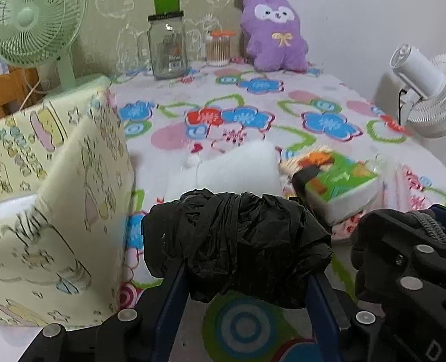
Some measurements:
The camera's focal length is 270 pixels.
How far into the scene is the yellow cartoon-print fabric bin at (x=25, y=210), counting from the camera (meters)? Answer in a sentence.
Relative to the camera, the yellow cartoon-print fabric bin at (x=25, y=210) sits at a depth of 0.084 meters.

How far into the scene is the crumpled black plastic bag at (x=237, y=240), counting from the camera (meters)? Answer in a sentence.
Relative to the camera, the crumpled black plastic bag at (x=237, y=240) sits at a depth of 0.108 meters.

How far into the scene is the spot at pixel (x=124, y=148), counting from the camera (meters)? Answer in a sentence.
Relative to the camera, the spot at pixel (x=124, y=148) sits at a depth of 0.215 meters.

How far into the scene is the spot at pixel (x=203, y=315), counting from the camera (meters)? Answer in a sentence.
Relative to the camera, the spot at pixel (x=203, y=315) sits at a depth of 0.147 meters.

